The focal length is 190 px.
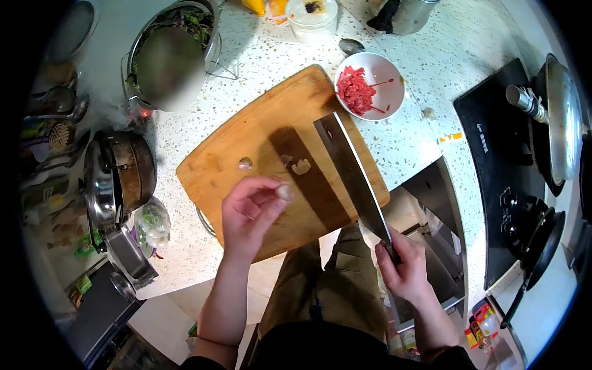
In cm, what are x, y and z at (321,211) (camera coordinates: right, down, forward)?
(2.8, 6.3, 36.1)

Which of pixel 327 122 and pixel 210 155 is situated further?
pixel 210 155

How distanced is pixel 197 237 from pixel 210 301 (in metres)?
0.246

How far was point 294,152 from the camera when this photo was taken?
1.114 ft

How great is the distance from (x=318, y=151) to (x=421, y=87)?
0.817 feet

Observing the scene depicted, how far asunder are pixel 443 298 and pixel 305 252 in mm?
737

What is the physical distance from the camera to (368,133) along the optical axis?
33.2cm

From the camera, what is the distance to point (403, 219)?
1.170 metres

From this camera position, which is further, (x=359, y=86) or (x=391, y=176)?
(x=391, y=176)

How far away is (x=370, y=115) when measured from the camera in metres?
0.296

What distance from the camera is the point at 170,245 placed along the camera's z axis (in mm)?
472

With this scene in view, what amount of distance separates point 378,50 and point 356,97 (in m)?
0.121

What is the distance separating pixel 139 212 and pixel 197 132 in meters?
0.301

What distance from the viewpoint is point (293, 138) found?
13.16 inches

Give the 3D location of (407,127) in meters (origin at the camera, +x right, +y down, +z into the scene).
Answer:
(0.195, -0.099, 0.319)

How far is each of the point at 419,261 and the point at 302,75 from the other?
35.2 centimetres

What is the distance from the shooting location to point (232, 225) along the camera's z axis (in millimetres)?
229

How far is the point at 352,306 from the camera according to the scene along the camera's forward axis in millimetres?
428

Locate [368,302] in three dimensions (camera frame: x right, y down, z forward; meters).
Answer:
(0.175, 0.350, 0.434)

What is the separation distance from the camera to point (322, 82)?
30.0 centimetres

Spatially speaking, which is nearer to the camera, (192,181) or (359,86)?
(359,86)
